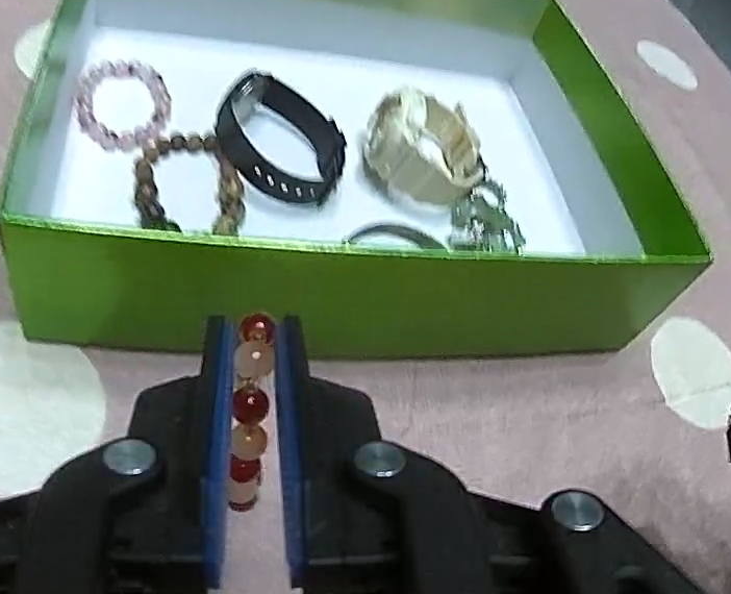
In this image, the depth of the green box at pixel x=355, y=282 is roughly 20.8cm.
The camera is separated from the spot at x=623, y=200 by 30.8cm.
Seen from the camera, the spot at x=499, y=406 lies further off than the spot at x=38, y=209 by about 5.3cm.
The depth at the spot at x=633, y=380 is 30.2cm.
Comparing the spot at x=281, y=137 with the spot at x=57, y=461, the nearer to the camera is the spot at x=57, y=461.
The z-distance from the camera to the spot at x=506, y=229 is 31.4cm.
Taking depth into account, the green box at pixel x=355, y=282 and the spot at x=499, y=406 are 10.2cm apart.
